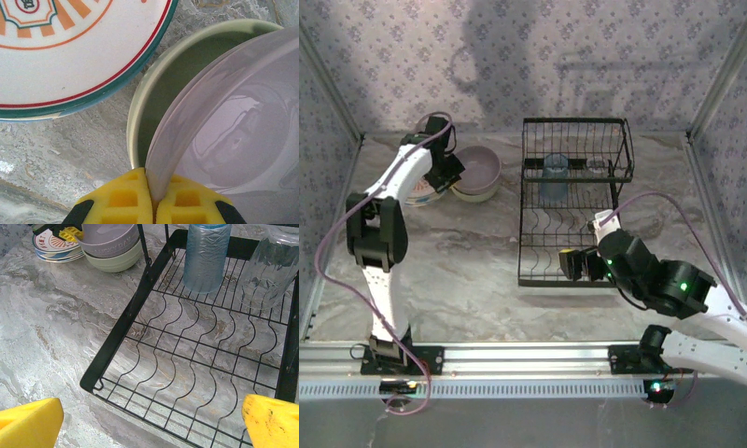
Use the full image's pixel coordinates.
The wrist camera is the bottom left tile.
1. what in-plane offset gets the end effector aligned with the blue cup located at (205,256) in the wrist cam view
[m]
right 0.097 m and up 0.062 m
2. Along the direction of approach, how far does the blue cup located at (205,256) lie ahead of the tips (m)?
0.277 m
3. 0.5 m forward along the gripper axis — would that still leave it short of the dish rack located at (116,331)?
no
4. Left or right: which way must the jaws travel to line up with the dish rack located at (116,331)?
left
